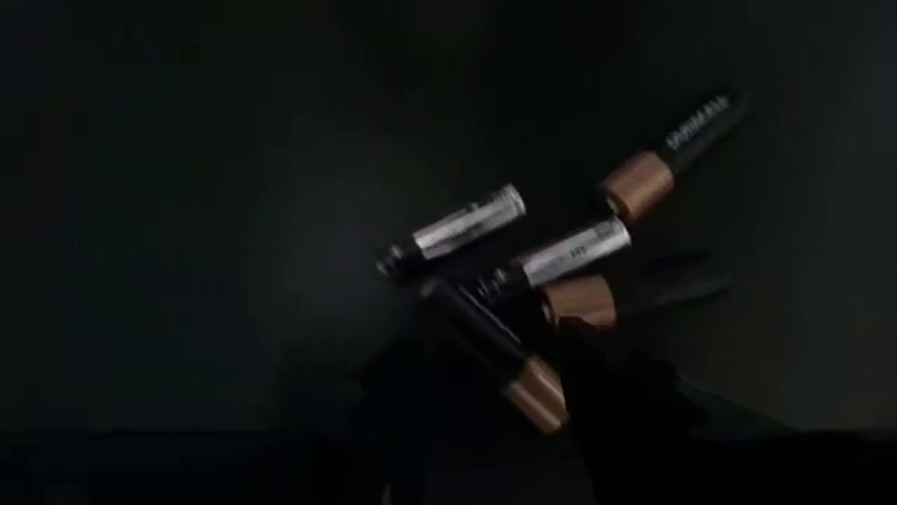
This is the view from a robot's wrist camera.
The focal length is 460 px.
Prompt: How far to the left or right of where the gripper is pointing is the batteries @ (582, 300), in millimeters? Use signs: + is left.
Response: -24

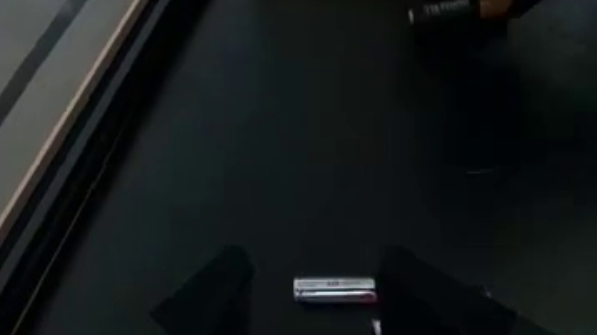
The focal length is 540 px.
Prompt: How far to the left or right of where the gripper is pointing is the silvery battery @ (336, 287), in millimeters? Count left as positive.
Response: -20

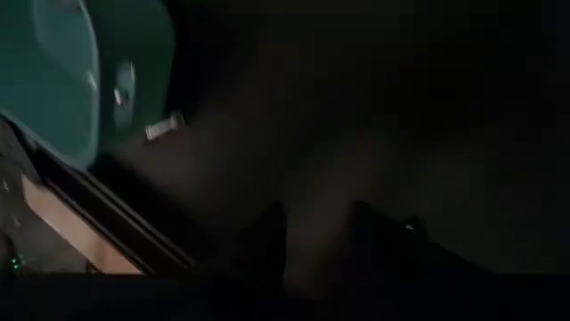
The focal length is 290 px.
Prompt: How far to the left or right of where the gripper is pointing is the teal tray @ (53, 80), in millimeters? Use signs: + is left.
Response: 191

